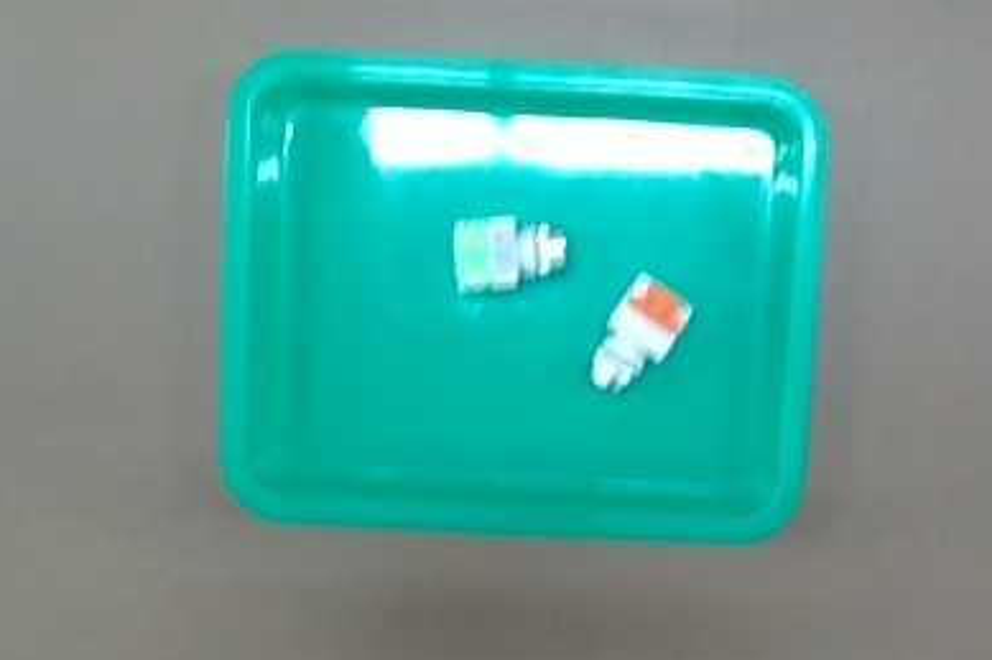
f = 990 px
| width of the green tray at (393, 396) (m) | 0.33 |
